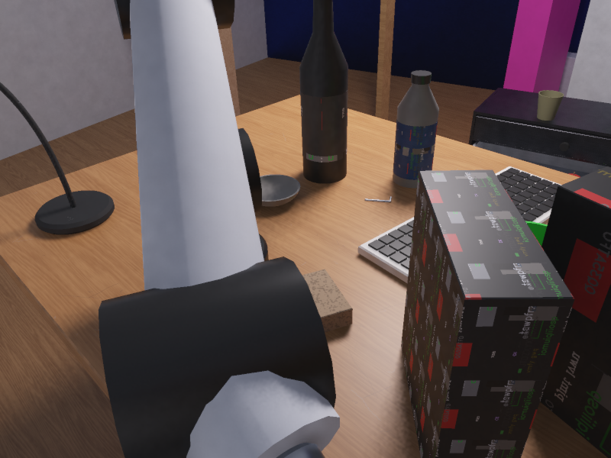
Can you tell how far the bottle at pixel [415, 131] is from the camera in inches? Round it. 31
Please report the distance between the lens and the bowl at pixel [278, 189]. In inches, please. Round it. 33
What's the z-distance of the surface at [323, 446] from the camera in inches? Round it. 11
